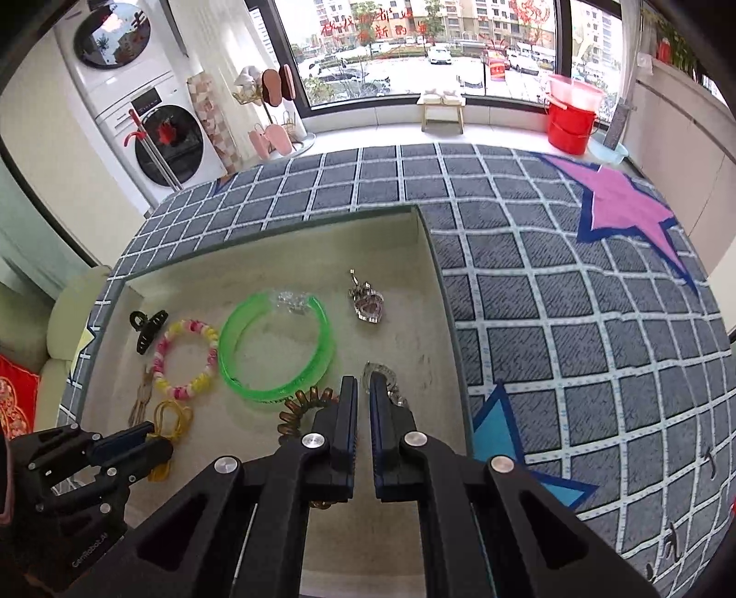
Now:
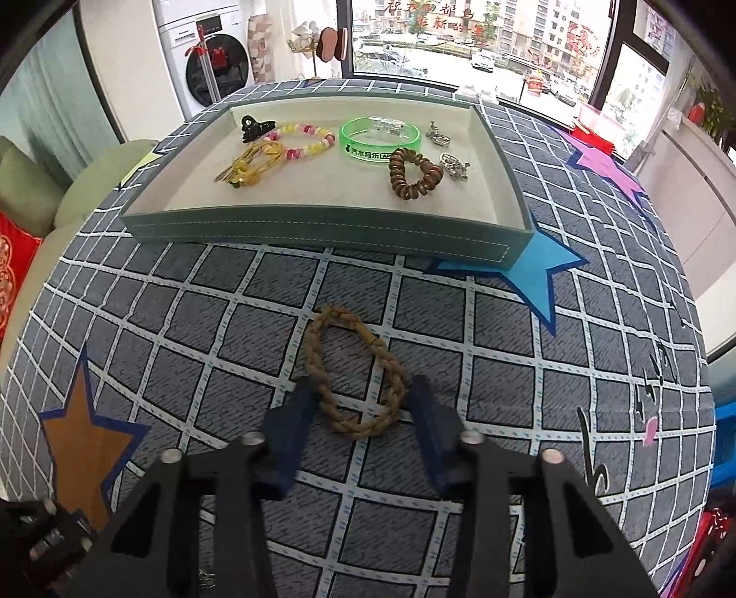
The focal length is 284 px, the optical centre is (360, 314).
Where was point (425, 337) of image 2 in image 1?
out of view
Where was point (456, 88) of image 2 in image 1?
[417, 96]
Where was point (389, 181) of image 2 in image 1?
hidden
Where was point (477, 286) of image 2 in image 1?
out of view
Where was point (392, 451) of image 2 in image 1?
out of view
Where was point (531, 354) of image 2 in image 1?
out of view
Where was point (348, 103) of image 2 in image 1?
[234, 259]
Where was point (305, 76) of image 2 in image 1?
[261, 125]
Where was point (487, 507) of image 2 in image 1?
on the gripper
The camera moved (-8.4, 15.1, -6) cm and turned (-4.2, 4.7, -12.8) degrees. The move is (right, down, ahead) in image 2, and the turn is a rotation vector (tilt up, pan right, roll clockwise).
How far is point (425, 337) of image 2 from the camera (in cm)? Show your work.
Same point in image 1: out of view, so can't triangulate
Depth by eye ≈ 13.9 cm
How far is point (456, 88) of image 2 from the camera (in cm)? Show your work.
Same point in image 1: (417, 96)
Lens distortion: too large to triangulate
Depth by eye ≈ 134.6 cm
